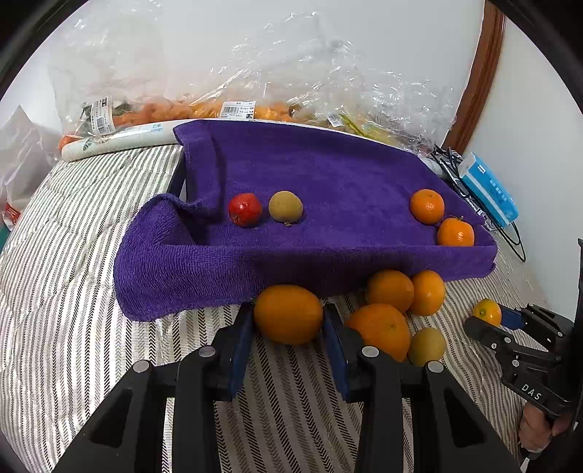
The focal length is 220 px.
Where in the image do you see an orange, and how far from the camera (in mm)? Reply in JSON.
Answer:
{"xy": [288, 315], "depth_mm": 105}

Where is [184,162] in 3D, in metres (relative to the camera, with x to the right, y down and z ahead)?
(-0.090, -0.079, 0.170)

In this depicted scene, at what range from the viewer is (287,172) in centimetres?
23.0

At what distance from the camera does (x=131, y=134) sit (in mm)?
213

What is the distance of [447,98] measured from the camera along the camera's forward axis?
0.339 metres

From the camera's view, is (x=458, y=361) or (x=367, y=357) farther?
(x=458, y=361)

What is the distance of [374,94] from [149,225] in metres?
0.421

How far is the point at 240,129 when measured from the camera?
0.760 feet

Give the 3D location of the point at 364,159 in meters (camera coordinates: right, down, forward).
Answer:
(0.109, -0.134, 0.288)

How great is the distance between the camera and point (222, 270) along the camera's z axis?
0.354 ft

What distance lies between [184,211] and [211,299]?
0.058 m

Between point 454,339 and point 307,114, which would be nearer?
point 454,339

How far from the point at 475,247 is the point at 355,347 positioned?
182 millimetres

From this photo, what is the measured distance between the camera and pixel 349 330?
9.2 centimetres

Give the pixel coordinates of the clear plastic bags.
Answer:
[255, 73]

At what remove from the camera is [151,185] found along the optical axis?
18.8 centimetres

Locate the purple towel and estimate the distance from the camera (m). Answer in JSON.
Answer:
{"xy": [328, 189], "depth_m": 0.222}

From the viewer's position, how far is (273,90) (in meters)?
0.302

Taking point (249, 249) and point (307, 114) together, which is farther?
point (307, 114)

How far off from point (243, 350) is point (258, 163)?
0.662ft
